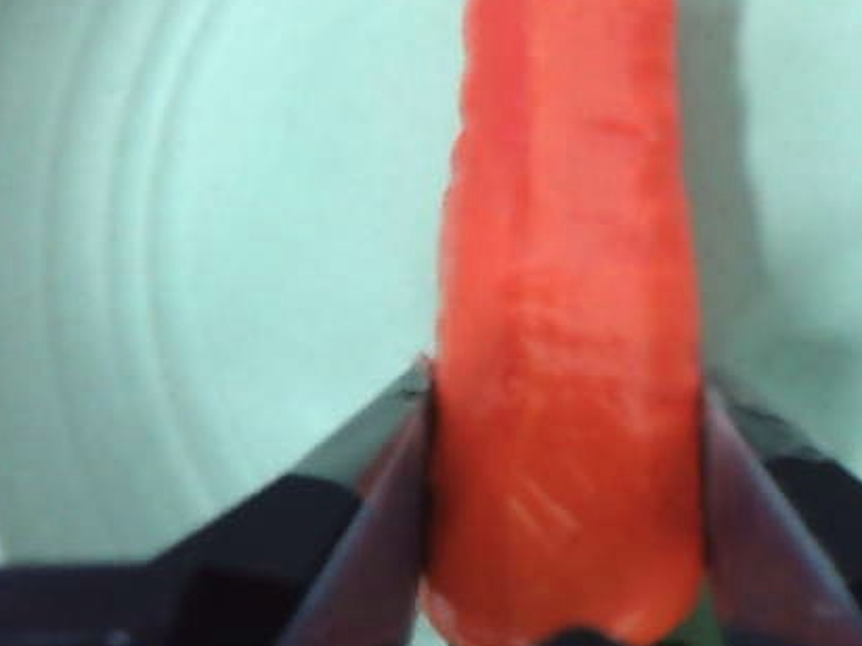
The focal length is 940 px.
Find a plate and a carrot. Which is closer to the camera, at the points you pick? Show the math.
Plate: at (149, 124), depth ≈ 17.0 cm
Carrot: at (561, 208), depth ≈ 11.4 cm
Compare the depths: 11.4 < 17.0
Closer to the camera: carrot
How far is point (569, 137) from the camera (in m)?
0.116
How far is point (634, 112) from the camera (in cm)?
11.9
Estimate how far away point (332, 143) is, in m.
0.161
